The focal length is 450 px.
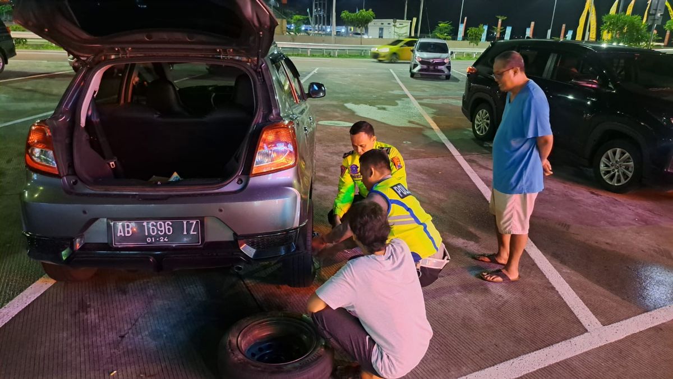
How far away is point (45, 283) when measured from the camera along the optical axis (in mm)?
3281

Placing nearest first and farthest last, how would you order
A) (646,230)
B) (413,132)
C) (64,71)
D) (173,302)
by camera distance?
1. (173,302)
2. (646,230)
3. (413,132)
4. (64,71)

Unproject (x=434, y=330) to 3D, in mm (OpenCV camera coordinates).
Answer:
(634, 907, 2930)

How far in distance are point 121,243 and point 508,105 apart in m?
2.86

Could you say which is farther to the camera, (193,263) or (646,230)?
(646,230)

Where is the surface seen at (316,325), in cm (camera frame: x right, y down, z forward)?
(-10, 68, 228)

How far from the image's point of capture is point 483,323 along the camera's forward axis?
3.02m

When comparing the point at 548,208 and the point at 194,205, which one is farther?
the point at 548,208

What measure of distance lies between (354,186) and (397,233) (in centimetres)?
97

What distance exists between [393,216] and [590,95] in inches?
183

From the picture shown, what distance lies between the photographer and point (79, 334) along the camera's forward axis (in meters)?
2.71

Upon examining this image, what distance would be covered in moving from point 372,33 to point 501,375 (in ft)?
251

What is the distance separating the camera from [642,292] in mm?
3523

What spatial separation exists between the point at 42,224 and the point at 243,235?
3.67 ft

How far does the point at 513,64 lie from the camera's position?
3324 millimetres

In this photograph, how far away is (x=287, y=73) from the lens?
13.5ft

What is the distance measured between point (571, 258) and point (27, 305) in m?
4.26

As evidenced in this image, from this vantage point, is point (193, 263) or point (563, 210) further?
point (563, 210)

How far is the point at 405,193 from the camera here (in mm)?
2703

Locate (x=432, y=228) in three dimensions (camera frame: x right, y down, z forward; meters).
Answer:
(0.59, 0.24, 2.81)

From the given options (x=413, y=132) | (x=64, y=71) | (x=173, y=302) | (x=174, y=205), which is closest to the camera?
(x=174, y=205)

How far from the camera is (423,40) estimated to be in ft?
61.1

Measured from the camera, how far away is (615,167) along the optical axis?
575 centimetres
